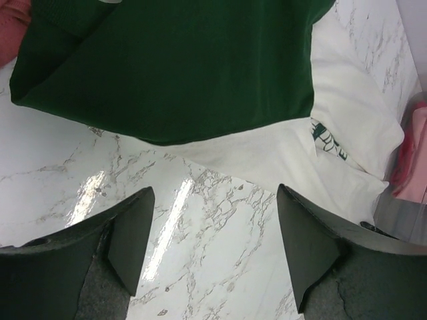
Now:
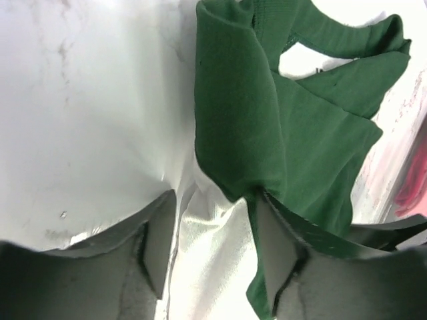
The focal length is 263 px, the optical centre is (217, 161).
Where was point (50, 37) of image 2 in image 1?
out of view
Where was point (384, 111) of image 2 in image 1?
[375, 62]
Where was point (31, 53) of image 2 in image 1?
out of view
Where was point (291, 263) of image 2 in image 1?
on the gripper
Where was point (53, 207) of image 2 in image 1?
out of view
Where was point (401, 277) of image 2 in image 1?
on the gripper
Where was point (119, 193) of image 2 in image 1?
out of view
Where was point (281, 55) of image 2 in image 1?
out of view
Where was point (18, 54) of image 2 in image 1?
out of view
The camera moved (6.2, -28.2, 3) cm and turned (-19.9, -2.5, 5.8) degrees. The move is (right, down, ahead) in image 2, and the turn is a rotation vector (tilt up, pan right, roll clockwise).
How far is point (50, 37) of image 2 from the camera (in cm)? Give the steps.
In image 1: out of view, so can't triangulate
Depth by eye ≈ 8.8 cm
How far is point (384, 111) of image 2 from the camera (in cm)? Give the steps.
In image 1: (375, 62)
Lens distortion: small
With the camera's turn undone = (375, 62) rotated by (19.9, 2.5, -5.8) degrees = (414, -93)
Parallax in y = -93 − 111 = -204 px
Pixels from centre = -93 − 161 = -254 px
Depth = (focal length × move down − pixels from centre × move ahead) ÷ parallax = (263 × (-28.2) − (-254) × 3) ÷ (-204) = (-7416.6 − (-762)) ÷ (-204) = -6654.6 ÷ (-204) = 32.6 cm
